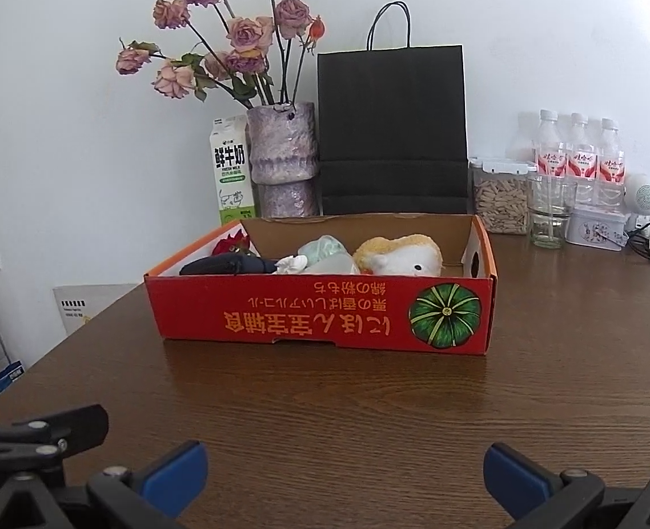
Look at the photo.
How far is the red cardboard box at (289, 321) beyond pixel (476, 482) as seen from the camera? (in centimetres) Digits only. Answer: 16.3
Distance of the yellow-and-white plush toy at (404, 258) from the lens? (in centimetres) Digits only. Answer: 41.3
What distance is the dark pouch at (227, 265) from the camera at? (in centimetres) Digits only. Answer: 38.5
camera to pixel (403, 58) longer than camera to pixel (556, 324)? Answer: Yes.
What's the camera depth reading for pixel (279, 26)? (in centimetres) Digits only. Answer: 62.9
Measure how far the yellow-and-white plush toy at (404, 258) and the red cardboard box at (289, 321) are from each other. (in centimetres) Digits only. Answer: 12.8
